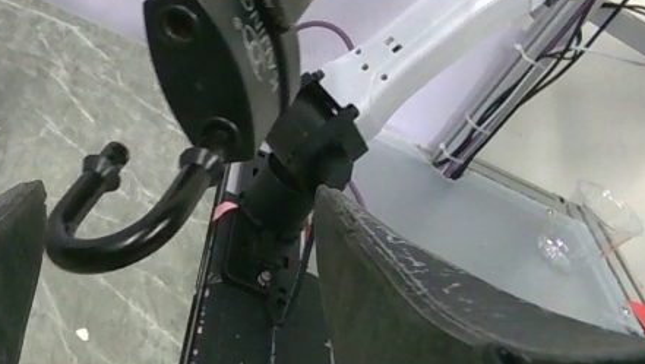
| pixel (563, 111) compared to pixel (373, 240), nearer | Pixel (373, 240). |
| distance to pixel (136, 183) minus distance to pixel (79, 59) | -9.3 centimeters. |
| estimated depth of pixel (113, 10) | 78.4 centimeters. |
